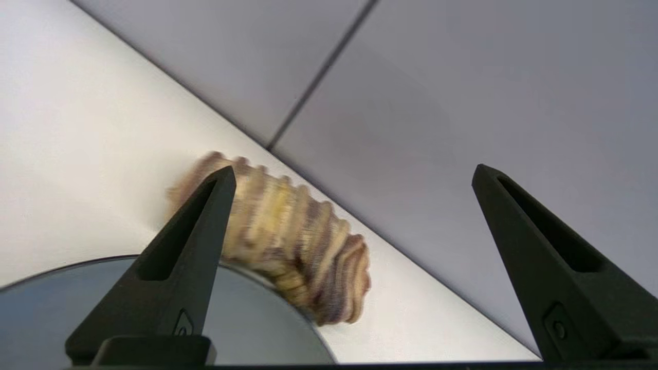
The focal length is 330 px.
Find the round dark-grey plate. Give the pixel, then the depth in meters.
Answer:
(247, 324), 0.195 meters

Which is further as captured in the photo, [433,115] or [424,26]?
[433,115]

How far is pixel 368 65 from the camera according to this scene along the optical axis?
204 millimetres

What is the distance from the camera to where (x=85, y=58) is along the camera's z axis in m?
0.24

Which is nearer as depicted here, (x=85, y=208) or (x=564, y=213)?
(x=85, y=208)

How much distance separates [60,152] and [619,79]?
1.019 ft

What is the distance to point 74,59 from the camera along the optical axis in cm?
23.2

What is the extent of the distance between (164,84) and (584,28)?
274 millimetres

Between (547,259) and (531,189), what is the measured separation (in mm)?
162

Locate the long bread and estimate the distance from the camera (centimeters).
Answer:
(298,241), 21.9 centimeters

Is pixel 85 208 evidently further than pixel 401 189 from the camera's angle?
No

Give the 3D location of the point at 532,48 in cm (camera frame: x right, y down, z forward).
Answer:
(10.0, -7.1, 16.6)

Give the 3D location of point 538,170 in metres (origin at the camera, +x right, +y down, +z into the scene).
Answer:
(0.131, -0.012, 0.211)

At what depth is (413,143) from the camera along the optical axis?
23.2cm

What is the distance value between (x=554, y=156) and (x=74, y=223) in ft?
0.94

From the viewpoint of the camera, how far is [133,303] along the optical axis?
0.07 m

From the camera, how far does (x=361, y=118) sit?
9.20 inches

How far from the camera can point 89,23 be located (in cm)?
25.0

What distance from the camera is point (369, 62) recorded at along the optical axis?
20.2cm
